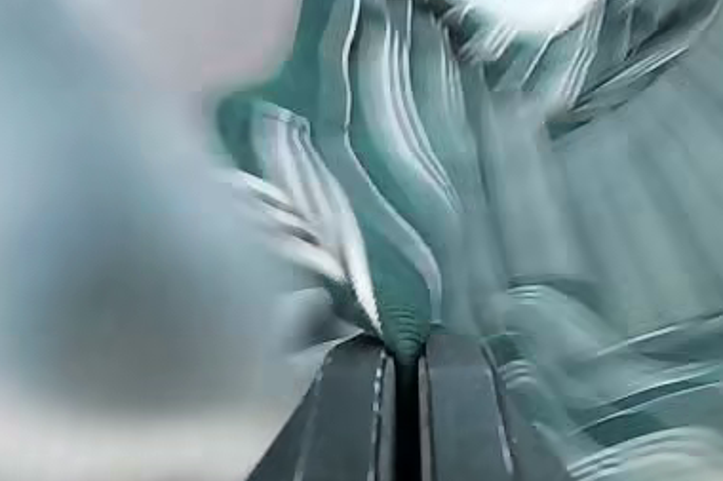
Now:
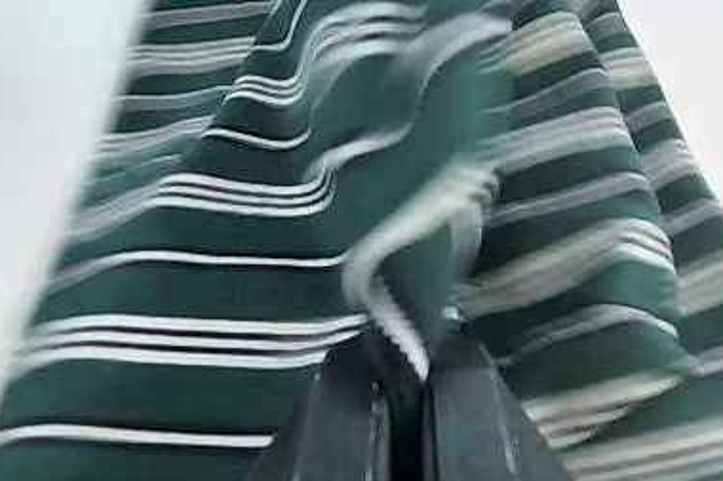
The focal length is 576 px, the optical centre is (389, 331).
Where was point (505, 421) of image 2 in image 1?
on the gripper
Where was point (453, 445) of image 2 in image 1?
on the gripper
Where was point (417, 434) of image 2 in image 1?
on the gripper
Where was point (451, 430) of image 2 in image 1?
on the gripper
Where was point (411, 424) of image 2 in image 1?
on the gripper
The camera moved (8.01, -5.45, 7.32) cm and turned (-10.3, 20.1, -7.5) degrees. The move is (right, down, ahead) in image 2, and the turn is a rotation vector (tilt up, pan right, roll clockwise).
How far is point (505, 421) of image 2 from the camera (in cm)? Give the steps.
Match in image 1: it moves with the camera, so can't triangulate
Depth by eye: about 6.7 cm
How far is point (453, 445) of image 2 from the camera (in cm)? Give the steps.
Match in image 1: it moves with the camera, so can't triangulate
Depth by eye: about 6.4 cm
